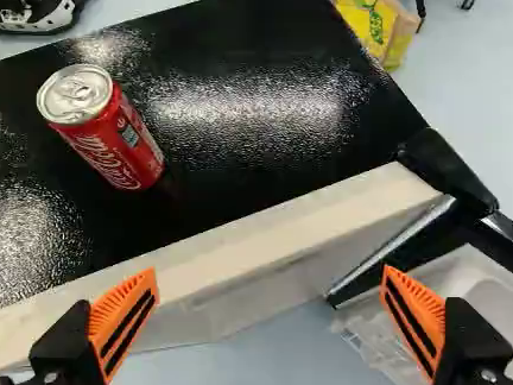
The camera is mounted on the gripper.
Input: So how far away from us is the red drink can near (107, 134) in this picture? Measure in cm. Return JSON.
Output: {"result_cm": 21.6}
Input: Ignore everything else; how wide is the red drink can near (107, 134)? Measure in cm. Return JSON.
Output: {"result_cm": 5.8}
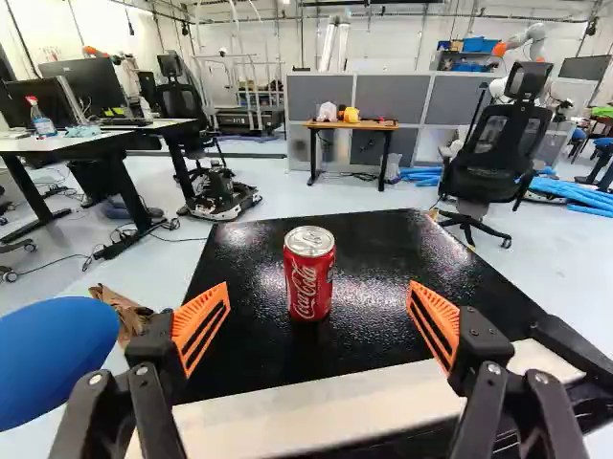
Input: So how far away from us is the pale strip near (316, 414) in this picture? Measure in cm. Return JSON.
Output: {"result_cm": 20.1}
